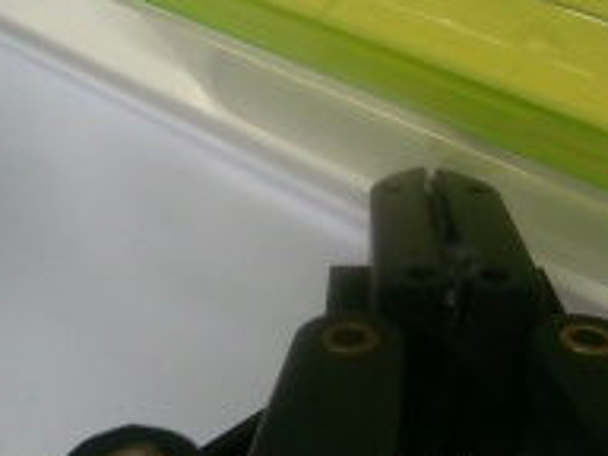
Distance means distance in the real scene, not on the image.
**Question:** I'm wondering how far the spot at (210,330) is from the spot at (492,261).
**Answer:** I get 0.074 m.

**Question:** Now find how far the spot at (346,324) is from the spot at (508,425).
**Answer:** It comes to 0.022 m.

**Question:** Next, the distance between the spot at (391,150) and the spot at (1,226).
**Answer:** approx 0.096 m

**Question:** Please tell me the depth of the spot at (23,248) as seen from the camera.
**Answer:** That's 0.155 m.

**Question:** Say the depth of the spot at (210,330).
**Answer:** Its depth is about 0.139 m.

